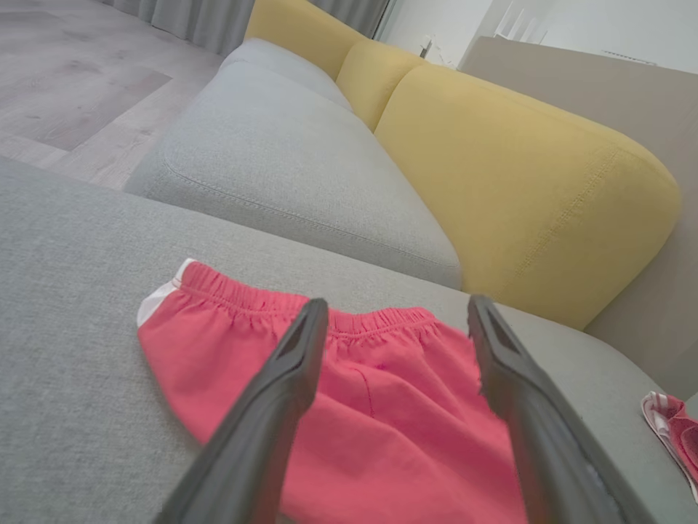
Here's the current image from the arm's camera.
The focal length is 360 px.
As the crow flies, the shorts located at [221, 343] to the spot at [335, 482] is 9.0cm.
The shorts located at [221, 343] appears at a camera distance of 19.2cm.
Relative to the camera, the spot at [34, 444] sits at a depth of 14.8cm.
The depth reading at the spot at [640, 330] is 65.3cm.
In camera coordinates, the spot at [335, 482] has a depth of 16.5cm.
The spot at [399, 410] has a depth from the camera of 19.2cm.
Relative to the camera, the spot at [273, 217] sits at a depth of 52.4cm.
